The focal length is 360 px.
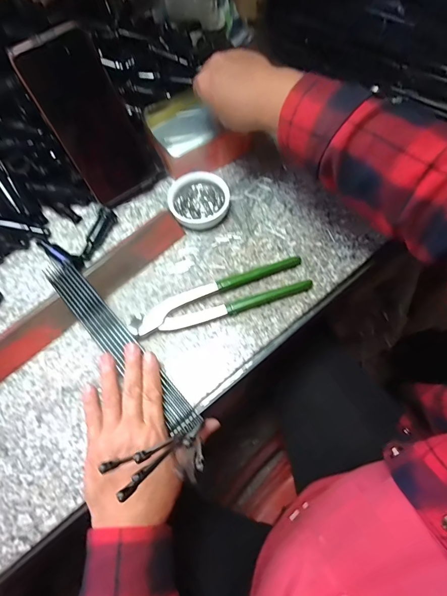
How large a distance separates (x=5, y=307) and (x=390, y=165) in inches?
16.47

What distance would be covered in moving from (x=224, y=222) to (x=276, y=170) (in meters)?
0.10

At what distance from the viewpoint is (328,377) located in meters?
0.53

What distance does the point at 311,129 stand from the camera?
305mm

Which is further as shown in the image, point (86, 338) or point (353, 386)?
point (353, 386)

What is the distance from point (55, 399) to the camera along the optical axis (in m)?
0.36

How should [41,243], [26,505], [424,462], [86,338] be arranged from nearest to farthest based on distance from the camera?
[424,462], [26,505], [86,338], [41,243]

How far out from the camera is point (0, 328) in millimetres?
398

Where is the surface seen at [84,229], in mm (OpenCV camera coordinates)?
(-174, -86, 446)

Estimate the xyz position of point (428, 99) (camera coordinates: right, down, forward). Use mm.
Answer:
(242, -236, 421)

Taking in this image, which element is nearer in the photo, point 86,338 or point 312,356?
point 86,338

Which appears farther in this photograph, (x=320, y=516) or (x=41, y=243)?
(x=41, y=243)

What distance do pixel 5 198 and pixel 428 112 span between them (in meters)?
0.50

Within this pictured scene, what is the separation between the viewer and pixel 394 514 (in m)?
0.26

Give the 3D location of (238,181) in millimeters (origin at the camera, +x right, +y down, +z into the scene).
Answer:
(19, -153, 464)

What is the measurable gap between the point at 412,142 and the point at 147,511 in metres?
0.36

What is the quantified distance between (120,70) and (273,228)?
0.894 ft

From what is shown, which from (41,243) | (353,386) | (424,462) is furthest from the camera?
(353,386)

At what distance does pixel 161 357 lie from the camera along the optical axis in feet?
1.22

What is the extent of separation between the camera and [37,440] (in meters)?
0.35

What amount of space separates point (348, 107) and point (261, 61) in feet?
0.38

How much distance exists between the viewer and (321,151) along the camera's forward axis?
311 mm

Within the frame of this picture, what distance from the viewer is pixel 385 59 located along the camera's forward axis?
0.43 meters
